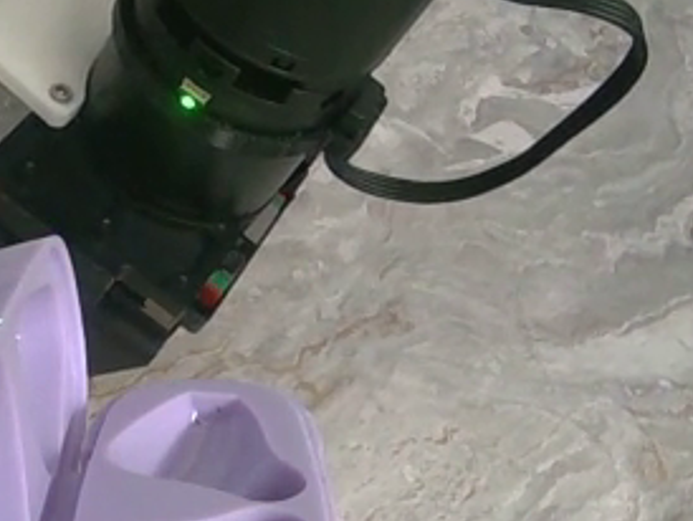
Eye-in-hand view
For this image, determine the depth of the point at <165, 135>.
Options: 0.220 metres | 0.109 metres | 0.053 metres
0.220 metres
Please tell me the depth of the point at <292, 476> as seen from the camera.
Options: 0.038 metres | 0.080 metres | 0.018 metres
0.080 metres
Determine whether the point at <69, 244> is positioned farther from the camera than the point at <165, 451>.
Options: Yes | No
Yes
Is the distance from the camera to the point at <102, 327> smaller than the distance from the camera to the point at <524, 21>?
Options: No | Yes
Yes
Distance of the point at <527, 125> from the lens?
Options: 0.692 metres | 0.973 metres | 0.350 metres | 0.493 metres
0.493 metres
